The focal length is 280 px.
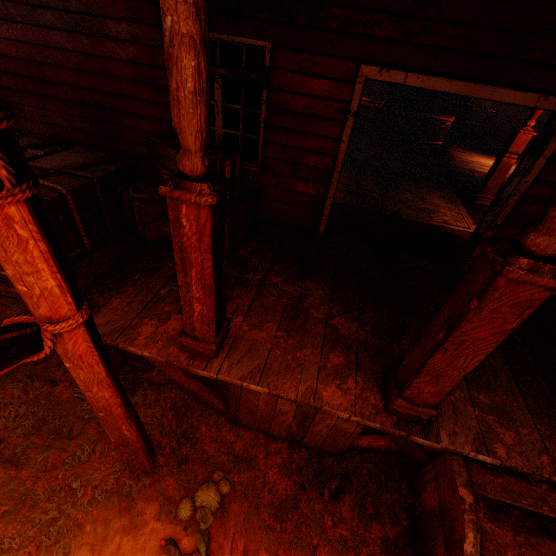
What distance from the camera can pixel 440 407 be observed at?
259 cm

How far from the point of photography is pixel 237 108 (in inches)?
154

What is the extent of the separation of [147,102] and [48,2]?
61.2 inches

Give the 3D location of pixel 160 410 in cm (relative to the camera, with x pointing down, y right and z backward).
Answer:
(150, -133, -314)

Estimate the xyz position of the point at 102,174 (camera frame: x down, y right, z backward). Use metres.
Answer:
(-1.34, -2.28, -3.60)

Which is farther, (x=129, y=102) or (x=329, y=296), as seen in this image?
(x=129, y=102)

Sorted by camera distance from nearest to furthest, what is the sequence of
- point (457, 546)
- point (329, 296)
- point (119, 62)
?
point (457, 546)
point (329, 296)
point (119, 62)

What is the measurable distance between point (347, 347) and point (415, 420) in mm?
872

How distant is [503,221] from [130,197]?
5146 mm

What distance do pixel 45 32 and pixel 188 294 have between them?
4669 mm

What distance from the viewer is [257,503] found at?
2652mm

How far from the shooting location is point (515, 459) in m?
2.32

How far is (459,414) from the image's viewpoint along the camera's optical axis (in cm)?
255

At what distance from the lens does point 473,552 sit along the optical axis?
77.0 inches

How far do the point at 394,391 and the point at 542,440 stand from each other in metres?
1.40

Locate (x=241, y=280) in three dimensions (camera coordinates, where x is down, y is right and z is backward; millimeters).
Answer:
(28, -466, -3596)

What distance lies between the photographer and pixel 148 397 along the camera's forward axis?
10.6ft

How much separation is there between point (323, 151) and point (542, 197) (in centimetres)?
291

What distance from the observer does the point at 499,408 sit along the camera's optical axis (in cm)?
265

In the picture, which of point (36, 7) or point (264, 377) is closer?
point (264, 377)

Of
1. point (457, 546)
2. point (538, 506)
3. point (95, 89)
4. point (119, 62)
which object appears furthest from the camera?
point (95, 89)

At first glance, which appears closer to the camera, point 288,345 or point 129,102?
point 288,345

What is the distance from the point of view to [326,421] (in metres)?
2.64
